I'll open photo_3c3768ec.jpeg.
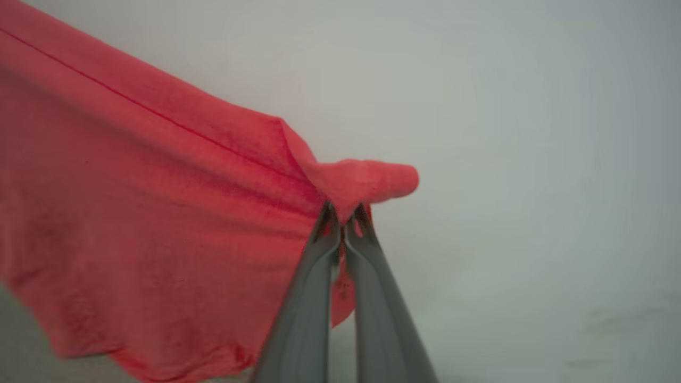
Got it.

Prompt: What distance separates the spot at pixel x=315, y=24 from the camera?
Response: Around 20.6 centimetres.

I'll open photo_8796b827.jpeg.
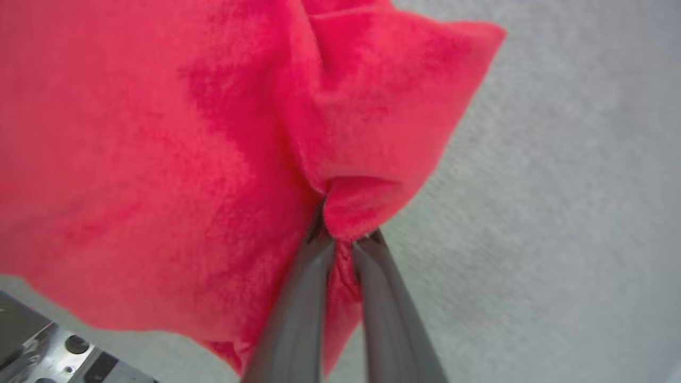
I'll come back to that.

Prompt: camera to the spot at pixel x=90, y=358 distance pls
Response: Around 31.6 centimetres.

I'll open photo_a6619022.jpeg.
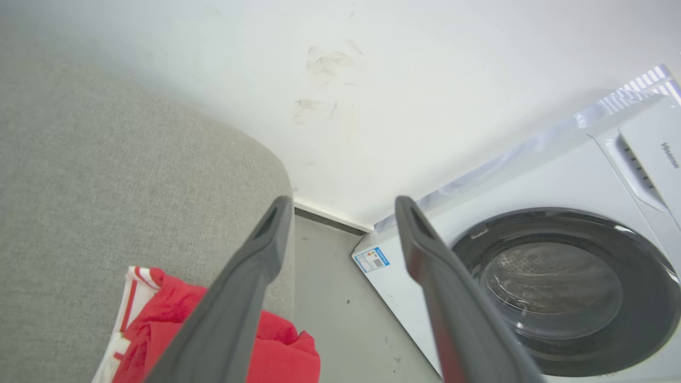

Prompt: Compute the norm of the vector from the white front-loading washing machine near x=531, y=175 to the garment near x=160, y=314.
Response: Around 61.9 centimetres.

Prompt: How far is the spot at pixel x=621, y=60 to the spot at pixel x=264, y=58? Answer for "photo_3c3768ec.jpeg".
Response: Around 28.6 centimetres.

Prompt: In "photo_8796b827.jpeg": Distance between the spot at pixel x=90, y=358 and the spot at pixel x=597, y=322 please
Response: Around 53.2 centimetres.

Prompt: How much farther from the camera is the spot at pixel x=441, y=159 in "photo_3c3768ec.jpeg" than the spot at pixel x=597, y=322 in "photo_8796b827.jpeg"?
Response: 8.5 centimetres.

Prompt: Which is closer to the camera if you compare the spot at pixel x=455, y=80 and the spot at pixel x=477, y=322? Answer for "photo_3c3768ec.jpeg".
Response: The spot at pixel x=455, y=80.

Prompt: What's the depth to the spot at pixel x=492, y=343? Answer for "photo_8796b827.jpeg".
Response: Around 14.4 centimetres.

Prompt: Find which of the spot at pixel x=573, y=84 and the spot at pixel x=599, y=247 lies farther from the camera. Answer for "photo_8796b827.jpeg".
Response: The spot at pixel x=599, y=247.

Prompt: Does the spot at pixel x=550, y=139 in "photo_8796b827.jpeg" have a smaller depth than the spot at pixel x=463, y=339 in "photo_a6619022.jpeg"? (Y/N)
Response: N.

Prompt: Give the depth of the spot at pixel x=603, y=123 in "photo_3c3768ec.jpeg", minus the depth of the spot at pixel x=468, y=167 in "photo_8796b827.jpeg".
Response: 9.2 centimetres.

